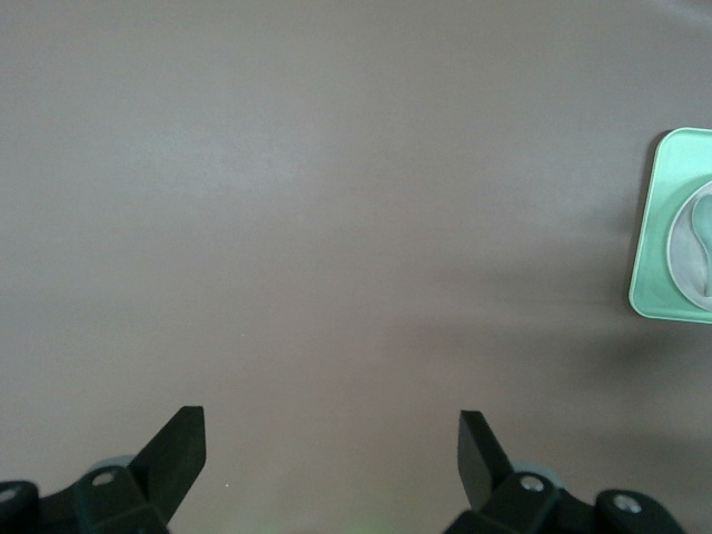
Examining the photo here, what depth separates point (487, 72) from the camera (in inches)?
23.10

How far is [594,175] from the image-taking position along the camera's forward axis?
0.602 metres

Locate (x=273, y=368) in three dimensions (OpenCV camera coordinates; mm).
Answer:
(-129, 145, 643)

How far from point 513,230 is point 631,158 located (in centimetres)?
19.1

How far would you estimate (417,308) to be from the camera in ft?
2.065

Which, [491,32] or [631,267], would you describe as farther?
[631,267]

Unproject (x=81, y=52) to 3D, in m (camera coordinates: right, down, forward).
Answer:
(-0.383, -0.302, 0.589)

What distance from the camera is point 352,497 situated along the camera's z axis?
2.192ft

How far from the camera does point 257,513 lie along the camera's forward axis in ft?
2.211

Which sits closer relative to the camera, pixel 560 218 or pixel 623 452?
pixel 560 218

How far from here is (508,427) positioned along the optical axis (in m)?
0.650

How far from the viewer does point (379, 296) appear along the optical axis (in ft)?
2.060

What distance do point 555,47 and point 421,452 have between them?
611 millimetres

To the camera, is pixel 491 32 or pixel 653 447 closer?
pixel 491 32

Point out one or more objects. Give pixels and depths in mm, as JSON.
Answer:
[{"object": "tray", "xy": [658, 244], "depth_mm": 607}]

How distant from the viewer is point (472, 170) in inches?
23.77

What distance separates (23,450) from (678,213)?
1.027 metres

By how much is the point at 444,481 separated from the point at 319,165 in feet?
1.679
